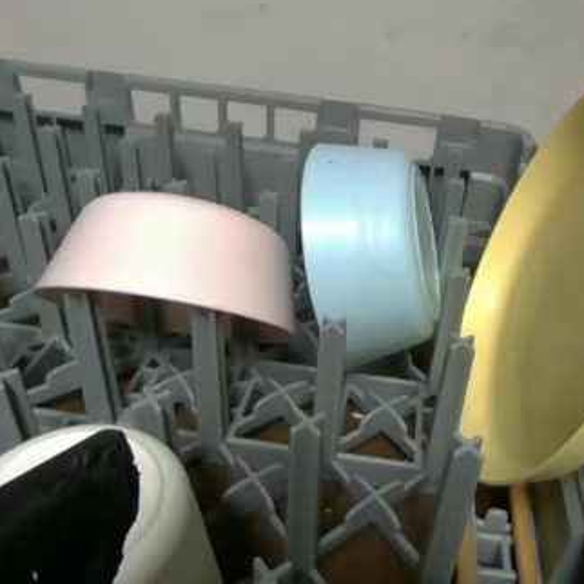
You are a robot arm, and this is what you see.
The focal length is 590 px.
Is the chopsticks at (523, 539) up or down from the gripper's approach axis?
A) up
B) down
B
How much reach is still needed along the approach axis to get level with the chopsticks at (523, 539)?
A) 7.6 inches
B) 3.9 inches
B
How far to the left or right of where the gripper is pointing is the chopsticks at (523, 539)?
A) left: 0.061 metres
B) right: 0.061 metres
B
